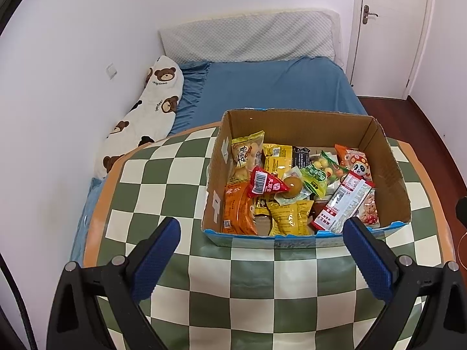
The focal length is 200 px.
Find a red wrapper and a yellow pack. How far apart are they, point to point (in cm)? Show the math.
Red wrapper: pixel (263, 183), depth ~ 31.9 cm
Yellow pack: pixel (277, 155), depth ~ 39.8 cm
Offset in the image plane ~ 5.5 cm
Depth offset = 39.8 - 31.9 = 7.9 cm
Distance = sqrt(offset in the image plane**2 + depth offset**2) = sqrt(5.5**2 + 7.9**2) = 9.6 cm
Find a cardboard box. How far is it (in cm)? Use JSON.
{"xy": [310, 129], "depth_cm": 41.7}
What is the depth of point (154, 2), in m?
1.20
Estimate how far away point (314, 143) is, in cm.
44.8
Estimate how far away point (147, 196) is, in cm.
38.4
